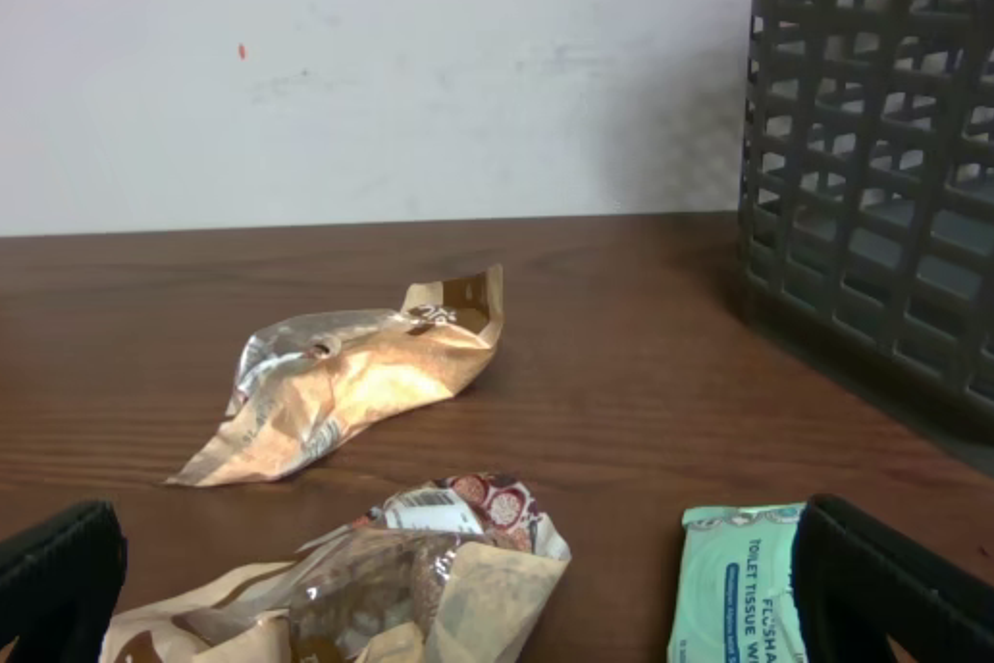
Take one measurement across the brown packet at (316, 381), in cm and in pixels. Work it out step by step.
Physical size ≈ 16.5 cm
Edges: (217, 429), (501, 294)
Size in pixels = √((501 - 217)² + (429 - 294)²) = 314 px
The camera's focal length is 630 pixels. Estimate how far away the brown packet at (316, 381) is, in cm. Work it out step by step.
Depth = focal length × physical size / size in pixels = 630 × 16.5 / 314 = 33.1 cm
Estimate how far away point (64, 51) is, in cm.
56.5
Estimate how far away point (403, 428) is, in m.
0.362
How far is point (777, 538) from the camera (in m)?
0.226
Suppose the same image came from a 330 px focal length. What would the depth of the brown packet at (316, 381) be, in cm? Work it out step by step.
Depth = focal length × physical size / size in pixels = 330 × 16.5 / 314 = 17.3 cm
